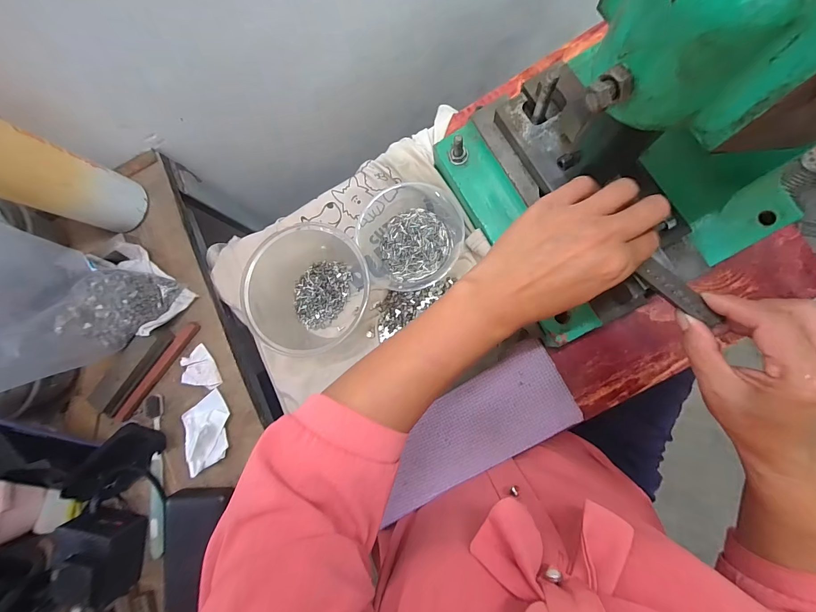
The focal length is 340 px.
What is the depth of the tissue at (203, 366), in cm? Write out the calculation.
Edges: (201, 343), (201, 386)
Physical size ≈ 5.1 cm
Size in pixels = 386 - 343 = 43 px
Distance = focal length * physical size / size in pixels = 340 * 5.1 / 43 = 40.3 cm
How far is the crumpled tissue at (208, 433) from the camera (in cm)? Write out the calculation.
Edges: (216, 388), (191, 477)
Physical size ≈ 10.4 cm
Size in pixels = sqrt((216 - 191)^2 + (477 - 388)^2) = 92 px
Distance = focal length * physical size / size in pixels = 340 * 10.4 / 92 = 38.4 cm
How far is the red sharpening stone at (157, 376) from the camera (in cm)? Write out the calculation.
Edges: (196, 322), (117, 422)
Physical size ≈ 15.1 cm
Size in pixels = sqrt((196 - 117)^2 + (422 - 322)^2) = 127 px
Distance = focal length * physical size / size in pixels = 340 * 15.1 / 127 = 40.4 cm
